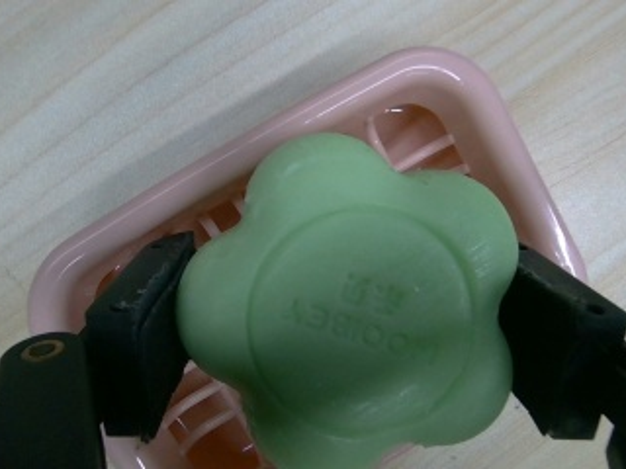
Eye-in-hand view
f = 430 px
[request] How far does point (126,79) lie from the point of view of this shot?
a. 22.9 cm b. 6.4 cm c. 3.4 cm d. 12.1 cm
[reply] d
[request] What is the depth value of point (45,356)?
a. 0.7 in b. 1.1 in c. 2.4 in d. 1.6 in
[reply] c
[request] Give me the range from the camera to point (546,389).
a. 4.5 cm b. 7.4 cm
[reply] b
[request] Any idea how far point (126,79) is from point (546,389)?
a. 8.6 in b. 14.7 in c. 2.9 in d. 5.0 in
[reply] d
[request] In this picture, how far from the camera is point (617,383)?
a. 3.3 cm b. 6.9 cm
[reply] b
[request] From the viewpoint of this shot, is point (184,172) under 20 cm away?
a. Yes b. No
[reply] a
